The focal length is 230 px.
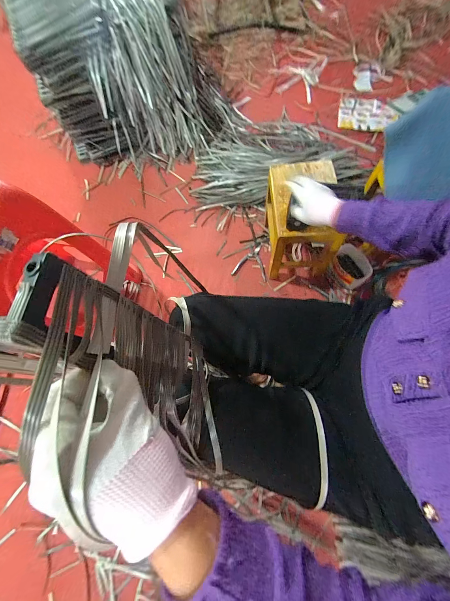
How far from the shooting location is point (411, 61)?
4.148ft

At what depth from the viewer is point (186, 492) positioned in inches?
5.96

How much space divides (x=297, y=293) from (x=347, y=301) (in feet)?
0.581

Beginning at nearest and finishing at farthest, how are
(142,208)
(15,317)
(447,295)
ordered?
(15,317), (447,295), (142,208)

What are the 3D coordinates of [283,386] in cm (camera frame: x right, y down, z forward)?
(10.2, 15.0, 40.8)

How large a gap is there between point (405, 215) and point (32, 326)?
0.506 m

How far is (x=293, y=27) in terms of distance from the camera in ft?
4.614

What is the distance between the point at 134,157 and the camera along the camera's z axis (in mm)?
1152

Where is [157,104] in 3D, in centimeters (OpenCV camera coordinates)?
(-29.0, -83.8, 100.2)

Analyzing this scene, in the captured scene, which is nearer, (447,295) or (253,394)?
(447,295)

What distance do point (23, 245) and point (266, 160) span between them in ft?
3.135

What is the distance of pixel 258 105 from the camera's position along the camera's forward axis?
1.292 meters

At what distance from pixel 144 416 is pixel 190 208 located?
1.005 metres

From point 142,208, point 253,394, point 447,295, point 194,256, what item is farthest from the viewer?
point 142,208

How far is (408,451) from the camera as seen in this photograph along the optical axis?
0.690ft

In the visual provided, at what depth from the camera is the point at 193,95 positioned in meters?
1.067

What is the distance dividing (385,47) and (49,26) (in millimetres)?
1658

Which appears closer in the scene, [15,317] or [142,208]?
[15,317]

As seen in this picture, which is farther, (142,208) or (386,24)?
(386,24)

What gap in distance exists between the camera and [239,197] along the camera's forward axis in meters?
1.025

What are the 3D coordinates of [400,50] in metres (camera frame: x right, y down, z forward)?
(0.982, -1.394, 1.308)

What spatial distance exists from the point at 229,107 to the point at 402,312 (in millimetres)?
1439

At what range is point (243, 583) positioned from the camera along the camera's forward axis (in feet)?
0.476
